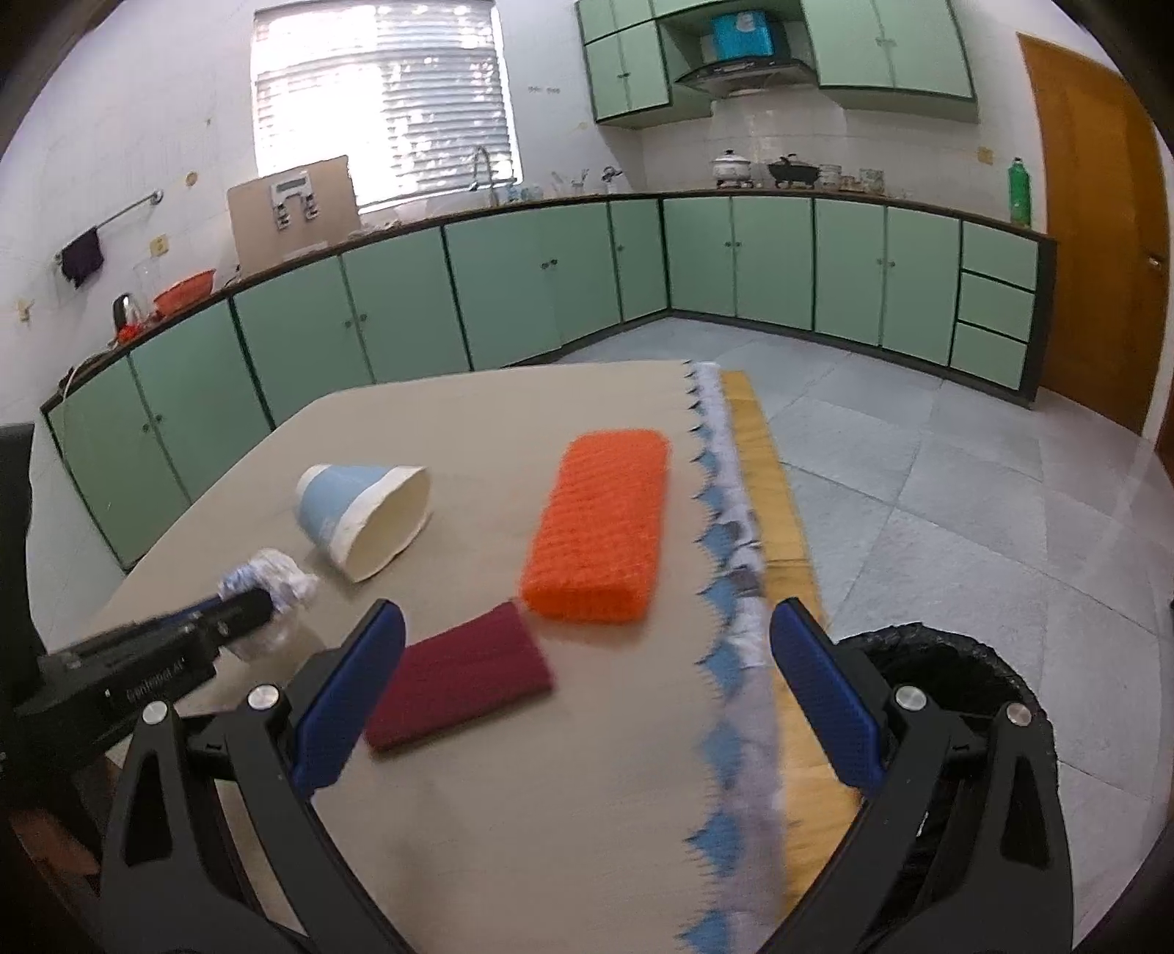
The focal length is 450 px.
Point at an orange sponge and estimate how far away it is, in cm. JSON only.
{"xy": [593, 561], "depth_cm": 18.9}
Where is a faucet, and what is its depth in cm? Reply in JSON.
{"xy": [478, 150], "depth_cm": 184.4}
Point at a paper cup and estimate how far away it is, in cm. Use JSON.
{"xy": [360, 514], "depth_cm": 21.9}
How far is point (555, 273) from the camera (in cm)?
193.7
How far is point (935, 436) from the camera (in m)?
1.15
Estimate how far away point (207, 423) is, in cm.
112.8
